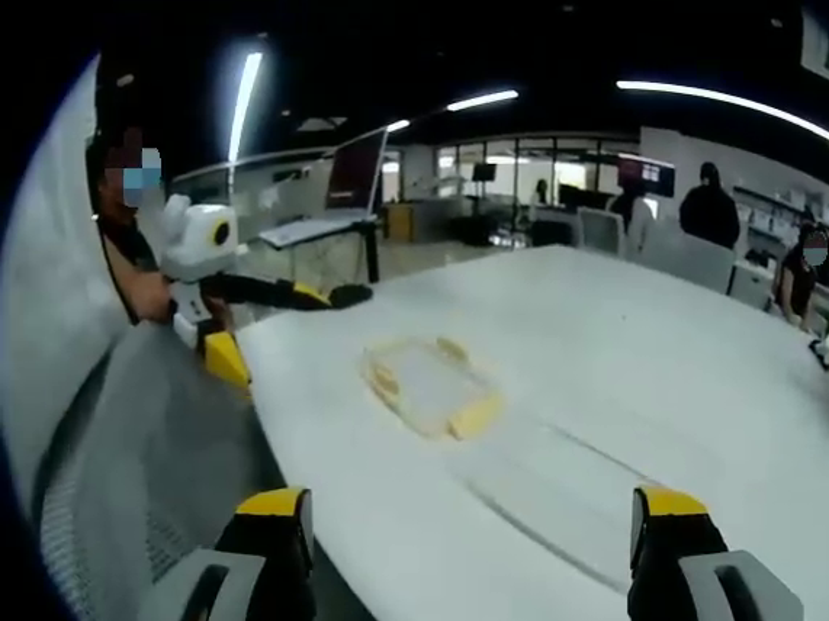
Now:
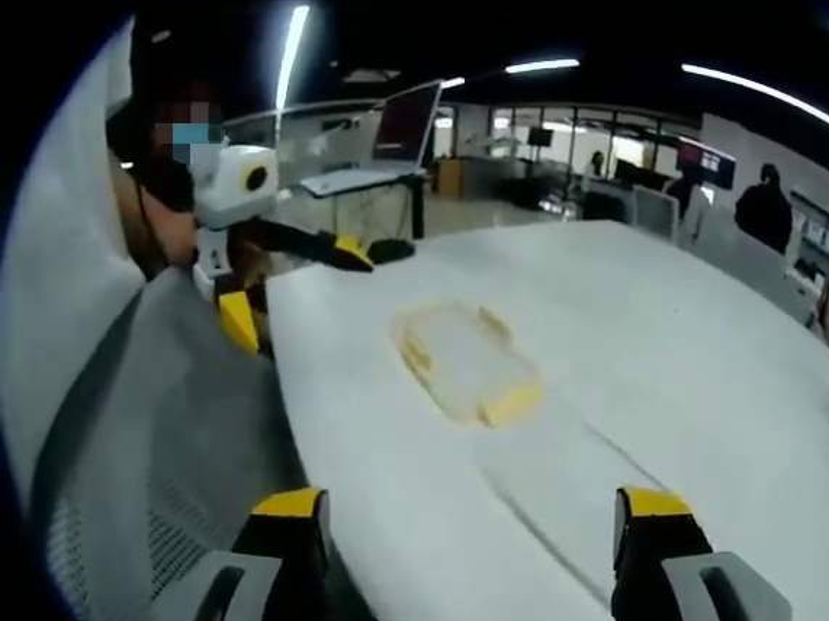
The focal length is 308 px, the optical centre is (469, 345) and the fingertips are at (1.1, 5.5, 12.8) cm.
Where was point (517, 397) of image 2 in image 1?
[483, 412]
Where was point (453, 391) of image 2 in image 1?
[421, 411]
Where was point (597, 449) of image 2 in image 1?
[567, 447]
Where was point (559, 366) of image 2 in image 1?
[519, 381]
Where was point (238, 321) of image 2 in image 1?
[228, 357]
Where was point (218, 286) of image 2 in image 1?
[202, 330]
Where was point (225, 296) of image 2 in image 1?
[212, 336]
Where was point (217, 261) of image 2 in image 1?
[196, 309]
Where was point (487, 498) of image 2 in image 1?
[467, 502]
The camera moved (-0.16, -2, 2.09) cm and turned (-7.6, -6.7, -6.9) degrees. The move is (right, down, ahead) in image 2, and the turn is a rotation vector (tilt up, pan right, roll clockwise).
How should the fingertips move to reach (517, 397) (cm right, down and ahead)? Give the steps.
Match in image 1: (483, 412)
Lens distortion: small
With the camera's turn undone = (483, 412) rotated by (7.6, 6.7, 6.9) degrees = (513, 374)
Shift in y = 374 - 397 = -23 px
Pixels from centre = 374 - 345 = 29 px
Depth = (focal length * move down - pixels from centre * move ahead) / shift = (308 * (-2) - 29 * 2.09) / (-23) = (-616 - 60.61) / (-23) = -676.61 / (-23) = 29.4 cm
Right of the camera = (x - centre x) * depth / focal length = (517 - 469) * 29.4 / 308 = 4.6 cm
Down from the camera = (y - centre y) * depth / focal length = (397 - 345) * 29.4 / 308 = 5.0 cm
Offset = (right, down, depth) - fingertips = (4.6, 5.0, 29.4) - (1.1, 5.5, 12.8) = (3.5, -0.5, 16.6) cm
Would closing now pinch that exact spot? no
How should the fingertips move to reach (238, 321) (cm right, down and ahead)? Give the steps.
Match in image 1: (228, 357)
Lens distortion: too large to triangulate
Depth by eye ≈ 16.0 cm
Right of the camera ≈ -15.1 cm
Down from the camera ≈ -1.6 cm
Offset = (right, down, depth) - fingertips = (-15.1, -1.6, 16.0) - (1.1, 5.5, 12.8) = (-16.2, -7.1, 3.2) cm
Would closing now pinch that exact spot? no
